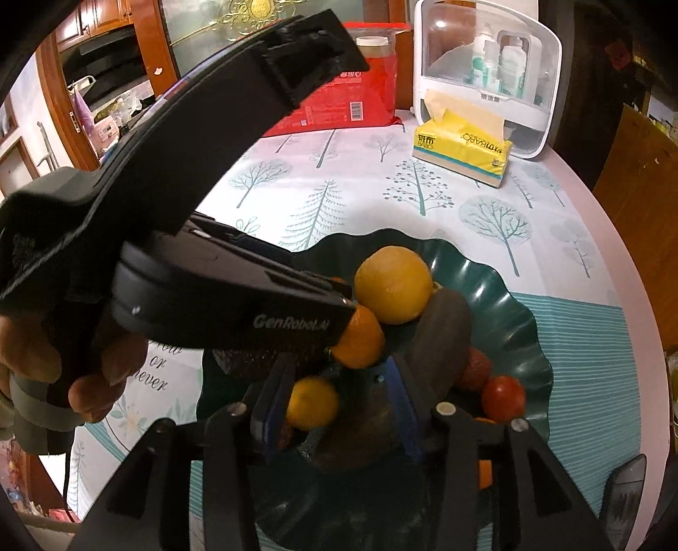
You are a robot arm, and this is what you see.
The depth of the spot at (474, 362) is 0.134 metres.
Of the spot at (230, 212) and the spot at (377, 152), the lower depth value goes to the spot at (230, 212).
Seen from the camera, the spot at (124, 218) lies at a depth of 0.040 metres.
The range from the camera to the spot at (477, 221) is 0.250 metres.
Relative to the camera, the spot at (341, 359) sits at a depth of 0.148 metres.
In this image, the depth of the spot at (256, 189) is roughly 0.319 metres.
